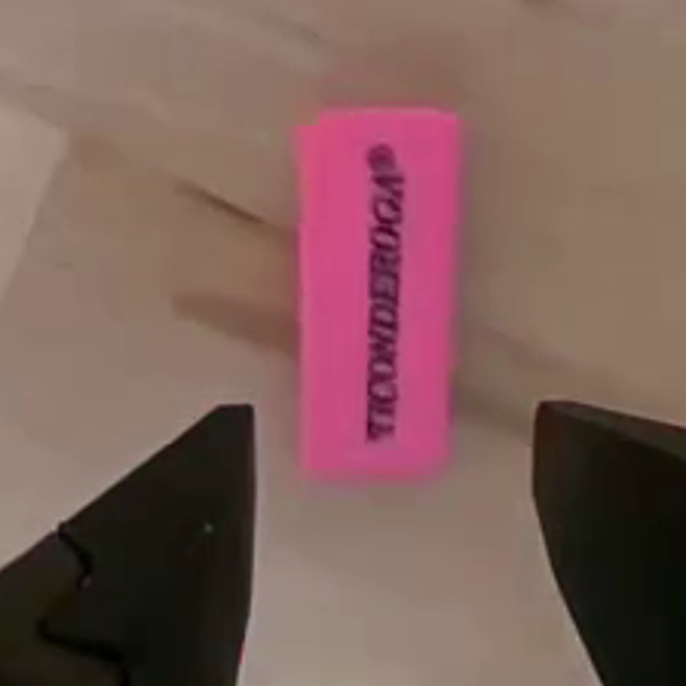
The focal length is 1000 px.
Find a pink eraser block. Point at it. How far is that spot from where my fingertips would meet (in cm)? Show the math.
Where the fingertips would meet: at (411, 449), depth: about 10.9 cm
Pink eraser block: at (375, 151), depth: about 12.7 cm
Forward = object depth - fingertip depth = 12.7 - 10.9 = 1.8 cm
Right of the fingertips: about -0.3 cm
Down from the fingertips: about -3.5 cm
Total distance = sqrt(forward^2 + right^2 + down^2) = sqrt(1.8^2 + (-0.3)^2 + (-3.5)^2) = 3.9 cm
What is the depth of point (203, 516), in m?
0.08
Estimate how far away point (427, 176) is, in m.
0.13
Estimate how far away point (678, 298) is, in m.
0.15
